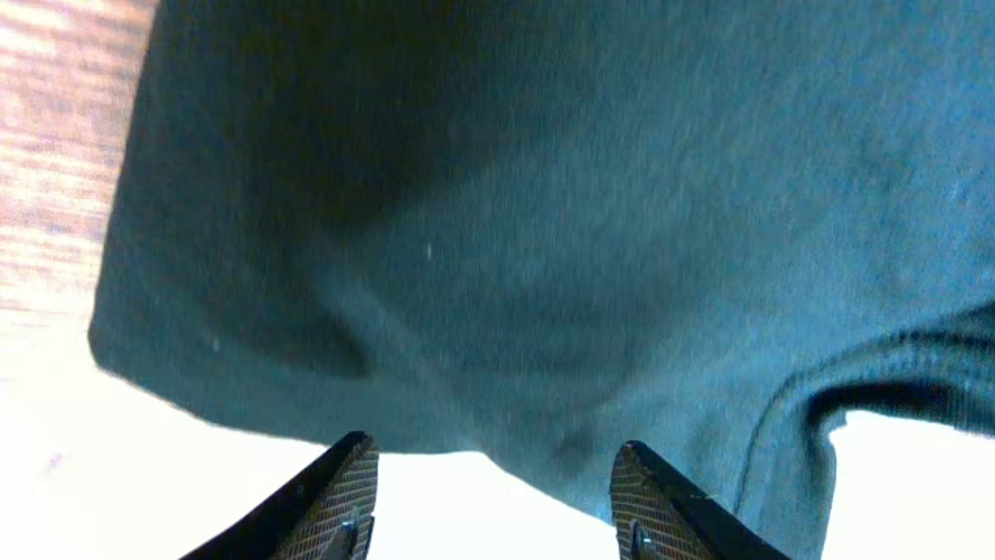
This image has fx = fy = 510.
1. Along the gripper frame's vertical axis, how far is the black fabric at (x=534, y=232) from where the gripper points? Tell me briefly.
Go 2.5 cm up.
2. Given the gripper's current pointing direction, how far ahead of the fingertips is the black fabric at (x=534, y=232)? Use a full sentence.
Along the tool axis, the black fabric at (x=534, y=232) sits beyond the tool tip by 5.4 cm.
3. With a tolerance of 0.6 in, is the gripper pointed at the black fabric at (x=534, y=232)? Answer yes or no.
No.
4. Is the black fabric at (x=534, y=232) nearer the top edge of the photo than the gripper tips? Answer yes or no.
Yes.
